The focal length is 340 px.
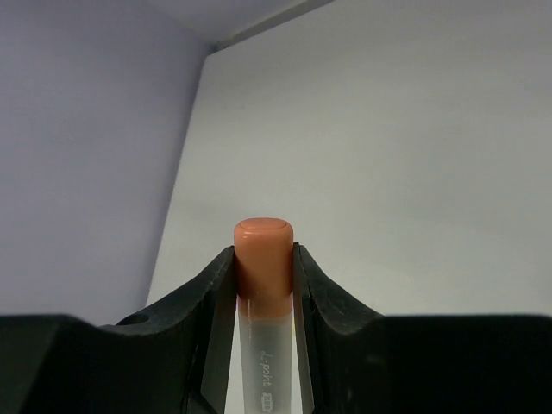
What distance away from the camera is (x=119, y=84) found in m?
0.63

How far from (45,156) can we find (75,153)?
1.79 inches

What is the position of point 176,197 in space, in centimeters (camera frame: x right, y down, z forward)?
(-20.7, -2.4, 69.7)

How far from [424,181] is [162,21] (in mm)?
605

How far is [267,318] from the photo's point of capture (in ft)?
0.48

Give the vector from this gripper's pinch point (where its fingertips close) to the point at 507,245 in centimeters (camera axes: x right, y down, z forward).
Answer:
(18.8, 0.9, 11.9)

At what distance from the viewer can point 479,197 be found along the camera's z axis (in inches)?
11.42

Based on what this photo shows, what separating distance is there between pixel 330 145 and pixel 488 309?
0.808ft

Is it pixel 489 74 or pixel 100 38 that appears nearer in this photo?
pixel 489 74

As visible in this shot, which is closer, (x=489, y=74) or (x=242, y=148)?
(x=489, y=74)

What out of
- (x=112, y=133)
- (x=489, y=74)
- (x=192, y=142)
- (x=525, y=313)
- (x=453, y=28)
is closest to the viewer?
(x=525, y=313)

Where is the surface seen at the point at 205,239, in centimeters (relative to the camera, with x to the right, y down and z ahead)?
(-12.3, 5.1, 58.1)

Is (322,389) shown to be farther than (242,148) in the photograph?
No

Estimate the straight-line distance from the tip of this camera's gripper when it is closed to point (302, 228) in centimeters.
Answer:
28.3

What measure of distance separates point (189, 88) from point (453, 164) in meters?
0.57

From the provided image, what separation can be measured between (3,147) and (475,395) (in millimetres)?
679

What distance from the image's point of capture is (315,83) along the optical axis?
47.1cm

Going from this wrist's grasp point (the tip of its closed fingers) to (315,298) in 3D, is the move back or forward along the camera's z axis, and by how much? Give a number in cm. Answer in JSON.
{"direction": "back", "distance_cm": 6.2}

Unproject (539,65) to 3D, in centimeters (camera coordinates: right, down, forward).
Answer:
(21.7, -11.9, 27.9)

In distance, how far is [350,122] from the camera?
1.348 ft

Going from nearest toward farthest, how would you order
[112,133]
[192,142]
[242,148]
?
[242,148] → [112,133] → [192,142]

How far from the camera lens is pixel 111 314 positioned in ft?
2.17

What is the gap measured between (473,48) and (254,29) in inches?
17.69

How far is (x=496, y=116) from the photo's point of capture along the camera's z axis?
0.29m

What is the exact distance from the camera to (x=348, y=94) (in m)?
0.42

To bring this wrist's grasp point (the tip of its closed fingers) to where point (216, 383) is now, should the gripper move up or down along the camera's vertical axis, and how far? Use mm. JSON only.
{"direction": "down", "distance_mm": 27}

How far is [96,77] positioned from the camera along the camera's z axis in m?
0.60
